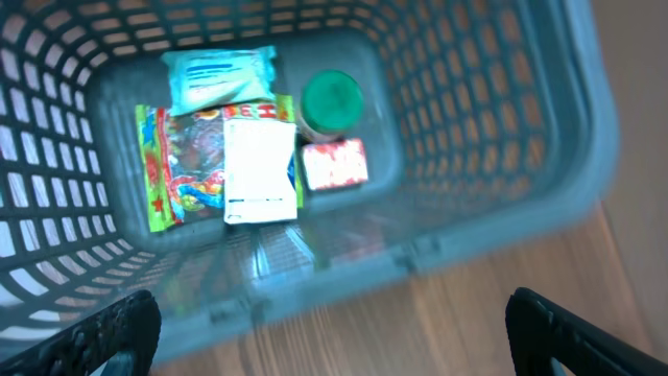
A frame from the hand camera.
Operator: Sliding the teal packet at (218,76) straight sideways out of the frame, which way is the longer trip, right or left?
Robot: right
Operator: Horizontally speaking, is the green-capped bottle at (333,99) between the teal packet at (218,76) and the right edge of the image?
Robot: yes
